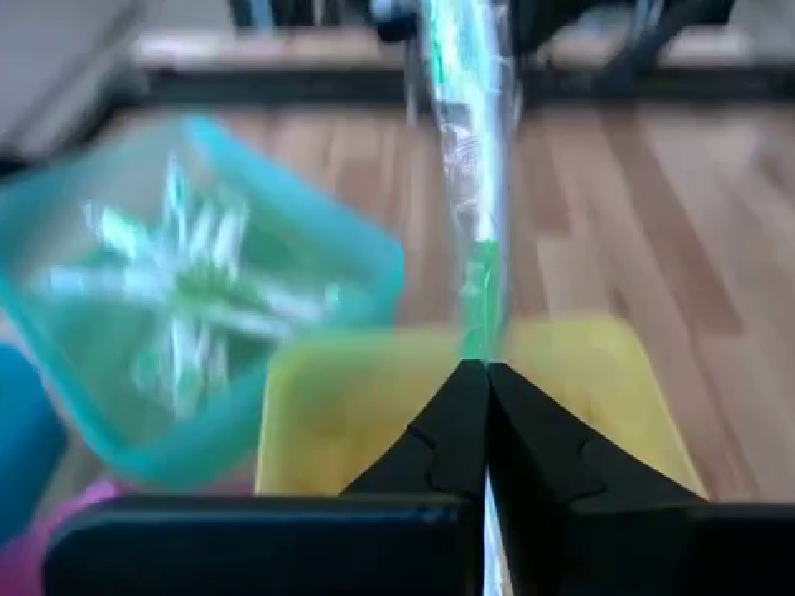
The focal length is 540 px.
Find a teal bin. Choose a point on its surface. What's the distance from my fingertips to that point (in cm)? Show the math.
Where the fingertips would meet: at (483, 396), depth ≈ 11.0 cm
Teal bin: at (93, 259), depth ≈ 36.8 cm
Ahead = object depth - fingertip depth = 36.8 - 11.0 = 25.8 cm
Right of the fingertips ≈ -24.5 cm
Down from the fingertips ≈ -4.9 cm
Total distance = sqrt(ahead^2 + right^2 + down^2) = sqrt(25.8^2 + (-24.5)^2 + (-4.9)^2) = 35.9 cm
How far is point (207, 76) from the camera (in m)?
0.578
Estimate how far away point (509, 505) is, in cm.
8.2
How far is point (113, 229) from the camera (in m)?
0.355
